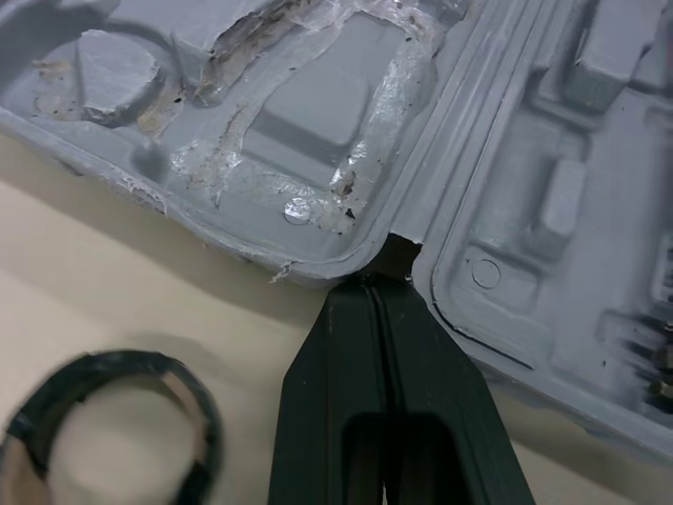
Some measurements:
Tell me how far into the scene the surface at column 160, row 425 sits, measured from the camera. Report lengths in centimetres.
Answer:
9.1 centimetres
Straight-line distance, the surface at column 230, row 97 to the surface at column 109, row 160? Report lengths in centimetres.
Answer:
3.5 centimetres
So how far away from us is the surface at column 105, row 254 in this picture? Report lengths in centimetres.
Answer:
10.5 centimetres
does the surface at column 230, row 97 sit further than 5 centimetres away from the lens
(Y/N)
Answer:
Y
